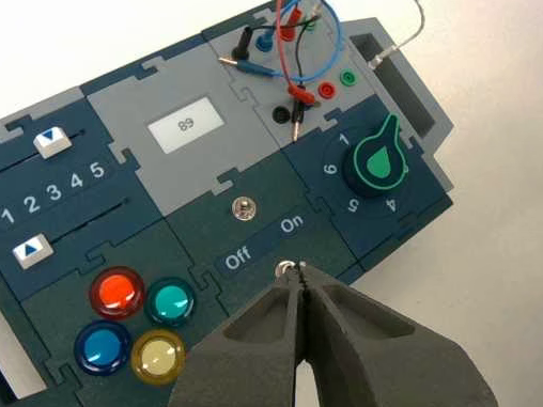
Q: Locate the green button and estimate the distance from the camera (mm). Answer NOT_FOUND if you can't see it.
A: (171, 299), 289 mm
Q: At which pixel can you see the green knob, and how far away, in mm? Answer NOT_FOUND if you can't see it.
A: (377, 162), 340 mm
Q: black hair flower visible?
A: no
